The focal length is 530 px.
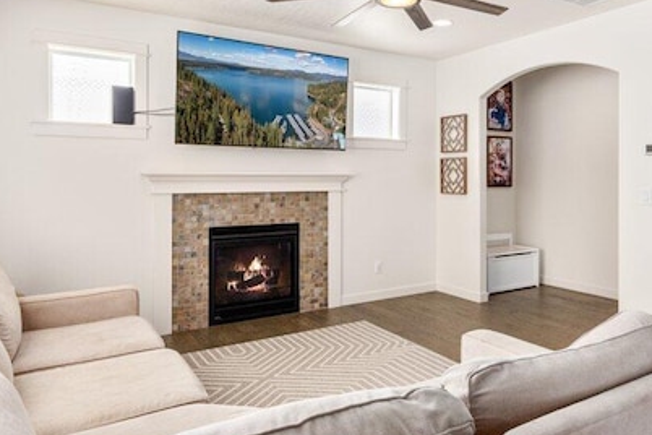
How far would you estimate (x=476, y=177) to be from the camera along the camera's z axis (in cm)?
556

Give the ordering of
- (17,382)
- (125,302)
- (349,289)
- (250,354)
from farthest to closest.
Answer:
(349,289), (250,354), (125,302), (17,382)

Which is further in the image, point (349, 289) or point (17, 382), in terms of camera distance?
point (349, 289)

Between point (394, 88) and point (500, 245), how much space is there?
95.5 inches

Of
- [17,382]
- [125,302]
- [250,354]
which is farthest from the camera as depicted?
[250,354]

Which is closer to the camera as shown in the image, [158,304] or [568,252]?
[158,304]

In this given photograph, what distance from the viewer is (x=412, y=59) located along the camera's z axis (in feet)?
19.3

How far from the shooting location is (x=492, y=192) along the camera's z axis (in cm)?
646

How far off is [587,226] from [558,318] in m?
1.54

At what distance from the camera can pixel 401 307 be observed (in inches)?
215

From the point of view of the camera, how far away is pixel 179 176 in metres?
4.72

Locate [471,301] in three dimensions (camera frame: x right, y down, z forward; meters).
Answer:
(1.58, 0.90, 5.61)

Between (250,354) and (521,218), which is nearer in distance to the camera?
(250,354)

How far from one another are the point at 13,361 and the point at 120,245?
2003 millimetres

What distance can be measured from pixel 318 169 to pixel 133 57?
195 cm

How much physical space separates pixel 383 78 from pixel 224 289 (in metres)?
2.75

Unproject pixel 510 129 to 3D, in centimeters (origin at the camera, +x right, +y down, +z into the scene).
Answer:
(236, -113, 643)

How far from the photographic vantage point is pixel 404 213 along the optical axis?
19.5ft

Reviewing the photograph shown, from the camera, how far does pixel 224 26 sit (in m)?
4.92

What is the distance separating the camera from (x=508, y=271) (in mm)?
6015

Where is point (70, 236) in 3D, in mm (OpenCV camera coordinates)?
(-1971, 128, 4497)

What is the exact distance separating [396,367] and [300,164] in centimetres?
238

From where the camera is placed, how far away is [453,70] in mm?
5800
